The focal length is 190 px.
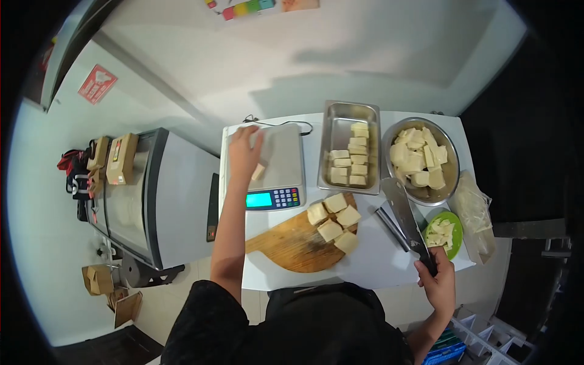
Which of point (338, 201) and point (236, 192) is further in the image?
point (338, 201)

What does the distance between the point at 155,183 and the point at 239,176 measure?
0.602m

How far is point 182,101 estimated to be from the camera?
623 millimetres

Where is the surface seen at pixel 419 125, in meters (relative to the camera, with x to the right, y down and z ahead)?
(0.365, -0.198, 0.427)

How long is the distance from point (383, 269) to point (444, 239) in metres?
0.247

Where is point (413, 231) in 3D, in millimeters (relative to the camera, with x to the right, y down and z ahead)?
(193, 62, 253)

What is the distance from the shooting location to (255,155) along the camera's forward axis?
1.281 feet

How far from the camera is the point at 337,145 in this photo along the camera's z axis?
516 mm

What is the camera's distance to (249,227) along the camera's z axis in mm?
543

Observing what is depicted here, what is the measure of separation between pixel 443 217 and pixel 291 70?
0.666 metres

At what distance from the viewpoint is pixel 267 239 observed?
511 millimetres

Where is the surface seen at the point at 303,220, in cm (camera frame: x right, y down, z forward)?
(2.7, 7.5, 50.7)

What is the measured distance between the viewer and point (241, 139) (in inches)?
15.06

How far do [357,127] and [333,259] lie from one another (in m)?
0.382

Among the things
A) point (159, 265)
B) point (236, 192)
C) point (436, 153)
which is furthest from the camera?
point (159, 265)

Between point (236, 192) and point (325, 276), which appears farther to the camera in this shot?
point (325, 276)

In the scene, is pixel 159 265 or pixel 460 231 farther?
pixel 159 265

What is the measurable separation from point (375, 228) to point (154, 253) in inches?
35.94

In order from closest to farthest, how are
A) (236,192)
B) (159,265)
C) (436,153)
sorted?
1. (236,192)
2. (436,153)
3. (159,265)

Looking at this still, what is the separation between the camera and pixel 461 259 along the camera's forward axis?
1.314ft

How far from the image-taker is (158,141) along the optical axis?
2.217 ft

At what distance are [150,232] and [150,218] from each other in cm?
6.4

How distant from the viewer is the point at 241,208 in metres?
0.364
